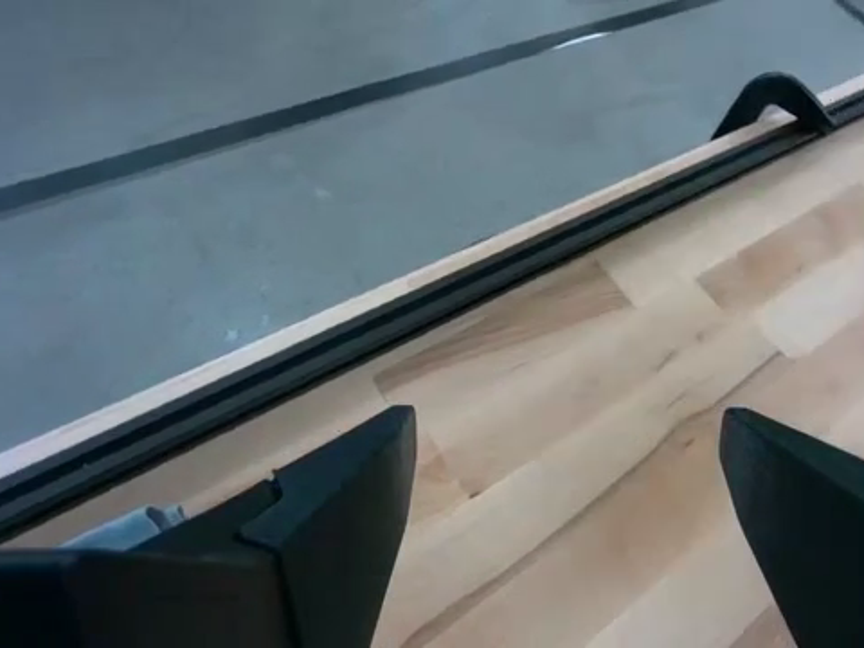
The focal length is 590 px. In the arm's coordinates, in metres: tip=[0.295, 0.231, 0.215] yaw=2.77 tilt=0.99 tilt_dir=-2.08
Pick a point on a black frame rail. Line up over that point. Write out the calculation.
Black frame rail: at (476, 296)
Spot straight below the gripper: (453, 623)
Gap right in the picture ≈ 0.000 m
Gap up in the picture ≈ 0.179 m
Picture right, in the arm's axes = (cos(yaw), sin(yaw)) = (cos(2.77), sin(2.77)) = (-0.932, 0.363)
Picture up, in the arm's axes = (-sin(yaw), cos(yaw)) = (-0.363, -0.932)
Move = gap right * picture right + gap up * picture up = 0.000 * (-0.932, 0.363) + 0.179 * (-0.363, -0.932) = (-0.065, -0.167) m
Target = tip + move = (0.295, 0.231) + (-0.065, -0.167) = (0.230, 0.064) m
Distance to move = sqrt((-0.065)^2 + (-0.167)^2) = 0.179 m
Already lined up (within 0.02 m)? 0.179 >= 0.02, so no
